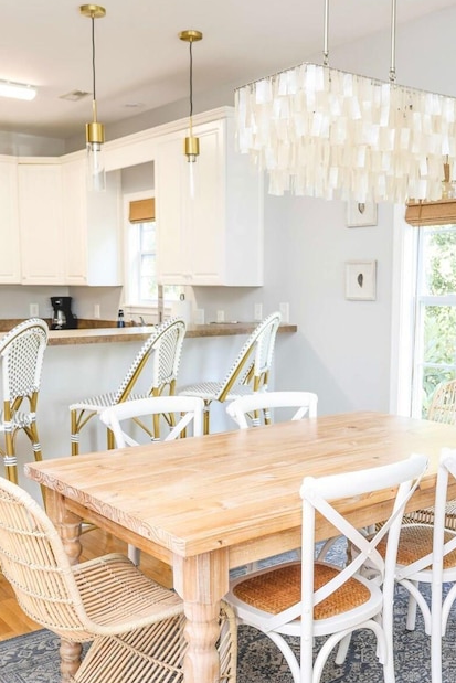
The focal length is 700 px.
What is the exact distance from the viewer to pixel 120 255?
20.6 ft

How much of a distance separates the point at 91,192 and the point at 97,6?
2.54 meters

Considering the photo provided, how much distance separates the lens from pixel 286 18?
12.4 feet

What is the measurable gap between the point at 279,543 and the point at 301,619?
0.66ft

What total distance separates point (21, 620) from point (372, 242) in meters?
2.73

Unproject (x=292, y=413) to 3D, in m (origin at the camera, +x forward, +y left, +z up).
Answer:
(4.97, -0.46, -0.51)

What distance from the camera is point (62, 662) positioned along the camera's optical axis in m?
2.30

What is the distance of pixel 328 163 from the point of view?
2452mm

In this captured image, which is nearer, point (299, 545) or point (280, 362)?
point (299, 545)

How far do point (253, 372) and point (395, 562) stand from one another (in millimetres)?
2053

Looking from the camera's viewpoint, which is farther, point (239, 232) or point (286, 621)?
point (239, 232)

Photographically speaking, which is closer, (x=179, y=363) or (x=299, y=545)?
(x=299, y=545)

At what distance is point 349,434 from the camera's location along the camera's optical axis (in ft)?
9.09

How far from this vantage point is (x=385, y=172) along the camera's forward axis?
8.05 feet

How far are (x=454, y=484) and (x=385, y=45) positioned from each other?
8.97ft

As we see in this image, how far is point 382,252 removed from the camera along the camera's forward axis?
13.3 ft

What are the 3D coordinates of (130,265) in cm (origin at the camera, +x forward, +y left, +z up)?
(622, 85, 66)

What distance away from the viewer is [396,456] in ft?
7.89

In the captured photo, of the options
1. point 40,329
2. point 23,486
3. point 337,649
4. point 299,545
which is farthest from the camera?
point 23,486

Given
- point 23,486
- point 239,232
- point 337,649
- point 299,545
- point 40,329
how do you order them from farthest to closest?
1. point 239,232
2. point 23,486
3. point 40,329
4. point 337,649
5. point 299,545

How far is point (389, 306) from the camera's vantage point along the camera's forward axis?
4.03 metres

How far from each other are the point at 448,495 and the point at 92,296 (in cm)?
488

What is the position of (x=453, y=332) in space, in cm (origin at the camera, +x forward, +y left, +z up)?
(383, -123, 5)
